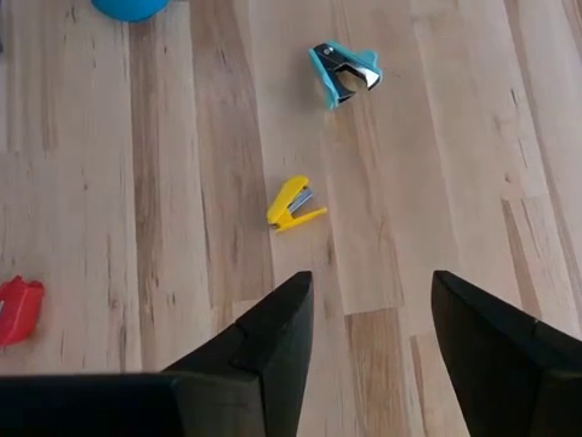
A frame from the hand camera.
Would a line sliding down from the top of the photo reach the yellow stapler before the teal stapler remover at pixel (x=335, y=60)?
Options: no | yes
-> no
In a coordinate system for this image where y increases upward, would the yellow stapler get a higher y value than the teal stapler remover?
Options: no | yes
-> no
